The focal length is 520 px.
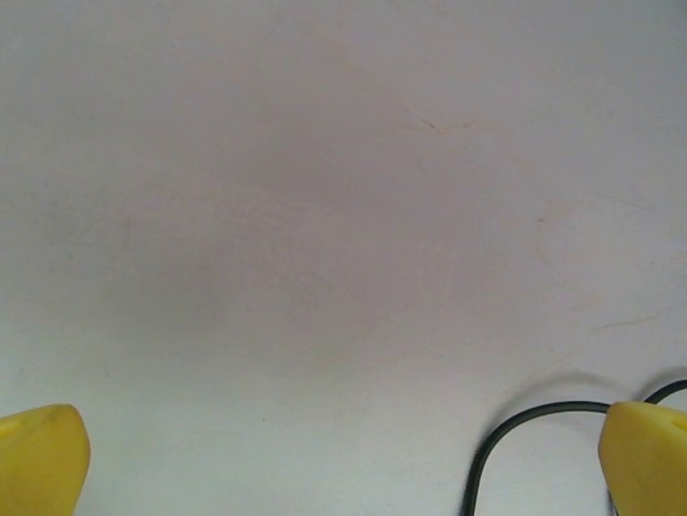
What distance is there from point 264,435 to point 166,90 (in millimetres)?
101

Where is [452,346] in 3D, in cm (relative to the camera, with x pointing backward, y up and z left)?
(-16.6, -2.8, -3.5)

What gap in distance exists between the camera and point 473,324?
0.553ft

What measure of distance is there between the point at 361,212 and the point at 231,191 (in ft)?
0.13

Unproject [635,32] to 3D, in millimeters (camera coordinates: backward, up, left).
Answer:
(-203, 91, -117)

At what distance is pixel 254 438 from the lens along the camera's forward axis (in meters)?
0.14

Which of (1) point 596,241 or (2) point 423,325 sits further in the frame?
(1) point 596,241

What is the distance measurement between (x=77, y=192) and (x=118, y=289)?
28mm

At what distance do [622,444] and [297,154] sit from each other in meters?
0.11

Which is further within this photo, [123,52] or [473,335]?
[473,335]

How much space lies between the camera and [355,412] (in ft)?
0.50

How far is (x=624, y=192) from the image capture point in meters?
0.19

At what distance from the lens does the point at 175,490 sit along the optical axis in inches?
5.35

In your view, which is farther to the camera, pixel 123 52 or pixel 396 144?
pixel 396 144

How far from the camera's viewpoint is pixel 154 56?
0.14 m

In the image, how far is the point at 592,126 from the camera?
0.630 feet

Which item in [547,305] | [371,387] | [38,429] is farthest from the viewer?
[547,305]

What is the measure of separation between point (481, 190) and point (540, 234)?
27 millimetres

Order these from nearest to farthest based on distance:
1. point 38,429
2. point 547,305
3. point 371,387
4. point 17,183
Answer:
1. point 38,429
2. point 17,183
3. point 371,387
4. point 547,305

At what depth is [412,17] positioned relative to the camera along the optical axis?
0.562 ft

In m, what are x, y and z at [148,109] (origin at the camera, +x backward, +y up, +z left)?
(-0.141, 0.042, 0.055)

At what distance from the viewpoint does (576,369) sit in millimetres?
180

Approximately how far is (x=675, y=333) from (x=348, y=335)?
0.13 metres
